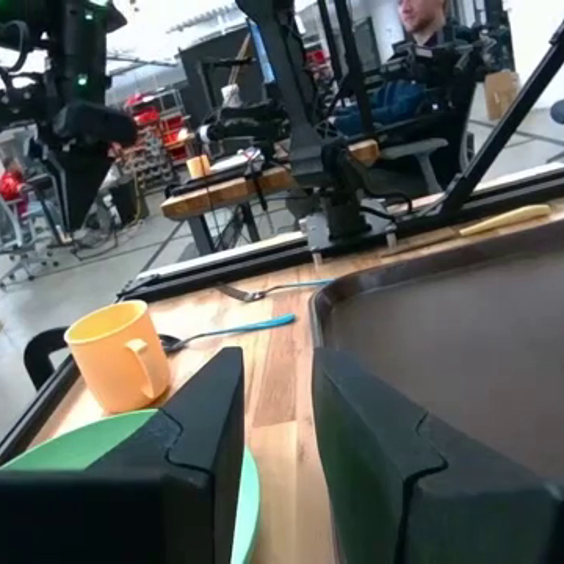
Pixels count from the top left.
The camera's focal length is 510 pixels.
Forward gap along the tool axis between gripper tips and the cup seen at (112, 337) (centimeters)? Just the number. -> 33.4
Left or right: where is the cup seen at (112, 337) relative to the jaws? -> left
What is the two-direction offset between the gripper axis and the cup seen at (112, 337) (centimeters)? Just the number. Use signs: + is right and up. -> (-13.0, -15.2)
